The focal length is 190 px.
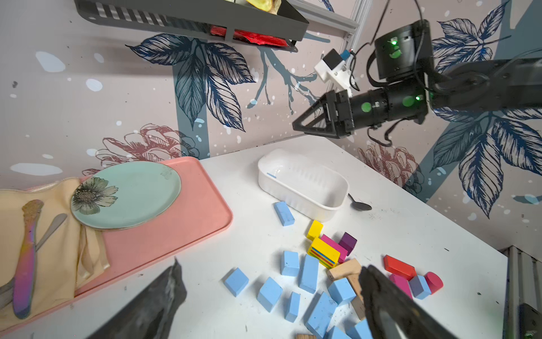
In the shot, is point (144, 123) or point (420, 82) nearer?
point (420, 82)

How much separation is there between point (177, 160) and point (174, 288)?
511 mm

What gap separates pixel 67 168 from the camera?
1.360ft

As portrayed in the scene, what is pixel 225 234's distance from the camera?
1.332 feet

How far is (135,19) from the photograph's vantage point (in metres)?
0.270

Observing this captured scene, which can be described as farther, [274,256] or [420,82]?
[274,256]

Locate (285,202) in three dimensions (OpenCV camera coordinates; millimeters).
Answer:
(42, 90, 492)

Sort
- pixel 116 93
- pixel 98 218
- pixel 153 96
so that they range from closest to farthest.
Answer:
pixel 98 218 < pixel 116 93 < pixel 153 96

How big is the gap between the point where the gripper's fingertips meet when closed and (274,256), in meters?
0.322

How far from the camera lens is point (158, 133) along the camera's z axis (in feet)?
1.659

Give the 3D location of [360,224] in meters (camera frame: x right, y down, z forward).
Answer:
(0.244, 0.147, 0.509)

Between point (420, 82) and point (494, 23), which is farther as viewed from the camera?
point (494, 23)

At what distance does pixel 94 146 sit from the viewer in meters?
0.428

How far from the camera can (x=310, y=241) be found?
0.435 meters

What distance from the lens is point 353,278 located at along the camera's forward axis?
35.5 cm

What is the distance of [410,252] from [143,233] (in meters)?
0.607

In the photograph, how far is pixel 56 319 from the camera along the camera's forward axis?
25.6 centimetres

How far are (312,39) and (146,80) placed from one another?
543 mm

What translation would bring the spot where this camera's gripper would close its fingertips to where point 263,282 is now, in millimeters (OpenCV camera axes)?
(-11, 150, 252)

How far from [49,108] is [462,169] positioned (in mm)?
1064

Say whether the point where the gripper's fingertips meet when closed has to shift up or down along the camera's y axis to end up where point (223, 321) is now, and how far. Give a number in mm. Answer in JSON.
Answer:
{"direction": "down", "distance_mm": 174}

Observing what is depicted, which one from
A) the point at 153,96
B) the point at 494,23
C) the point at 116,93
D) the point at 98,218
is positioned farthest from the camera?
the point at 494,23

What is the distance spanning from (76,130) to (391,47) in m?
0.602

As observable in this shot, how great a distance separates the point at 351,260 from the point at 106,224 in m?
0.483

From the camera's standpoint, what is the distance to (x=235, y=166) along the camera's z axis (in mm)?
595

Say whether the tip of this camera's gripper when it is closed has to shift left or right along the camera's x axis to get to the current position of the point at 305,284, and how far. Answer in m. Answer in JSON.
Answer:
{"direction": "right", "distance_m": 0.064}

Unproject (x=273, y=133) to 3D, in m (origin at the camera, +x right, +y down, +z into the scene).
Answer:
(0.015, -0.125, 0.788)
